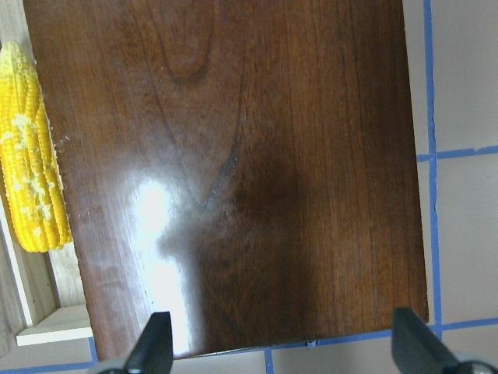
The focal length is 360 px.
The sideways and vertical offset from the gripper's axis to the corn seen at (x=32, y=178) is 7.8 inches to the left and 1.9 inches up.
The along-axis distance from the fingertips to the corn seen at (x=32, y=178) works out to 5.8 inches.
